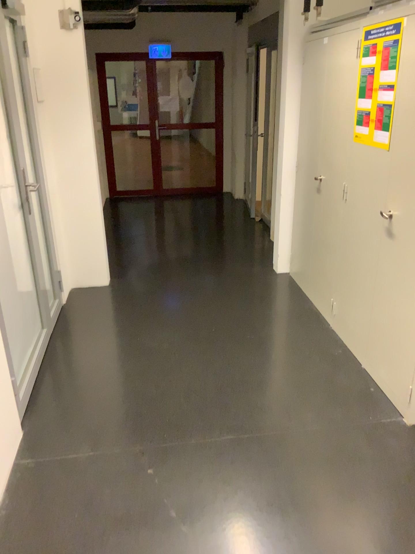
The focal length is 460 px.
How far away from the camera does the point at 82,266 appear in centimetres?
388

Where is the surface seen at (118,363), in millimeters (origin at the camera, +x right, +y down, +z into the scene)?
(-542, 572, 2848)

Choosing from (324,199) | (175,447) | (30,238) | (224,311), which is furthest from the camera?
(224,311)

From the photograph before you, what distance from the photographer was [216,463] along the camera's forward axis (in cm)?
208

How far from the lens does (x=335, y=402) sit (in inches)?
96.7

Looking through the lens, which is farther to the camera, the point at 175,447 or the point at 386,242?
the point at 386,242

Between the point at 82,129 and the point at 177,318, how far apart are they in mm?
1606

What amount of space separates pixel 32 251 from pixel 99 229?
0.98 metres

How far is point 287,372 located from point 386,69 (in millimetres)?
1700

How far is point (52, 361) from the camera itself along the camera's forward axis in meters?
2.86

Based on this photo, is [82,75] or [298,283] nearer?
[82,75]

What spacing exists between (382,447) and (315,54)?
254cm

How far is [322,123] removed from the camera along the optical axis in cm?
314

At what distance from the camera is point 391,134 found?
222 cm

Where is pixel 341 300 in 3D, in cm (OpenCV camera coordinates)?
(89, 20, 304)

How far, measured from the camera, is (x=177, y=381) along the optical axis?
2672mm

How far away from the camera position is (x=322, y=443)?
218cm

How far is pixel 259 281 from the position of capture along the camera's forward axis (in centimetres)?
396

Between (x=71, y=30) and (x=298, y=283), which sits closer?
(x=71, y=30)

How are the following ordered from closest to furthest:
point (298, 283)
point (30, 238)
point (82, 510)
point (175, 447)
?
point (82, 510)
point (175, 447)
point (30, 238)
point (298, 283)

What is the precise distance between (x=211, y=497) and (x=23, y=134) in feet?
7.40

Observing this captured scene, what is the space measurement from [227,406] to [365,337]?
2.99ft

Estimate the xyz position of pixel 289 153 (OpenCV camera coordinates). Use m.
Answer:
(0.66, -0.93, 3.64)
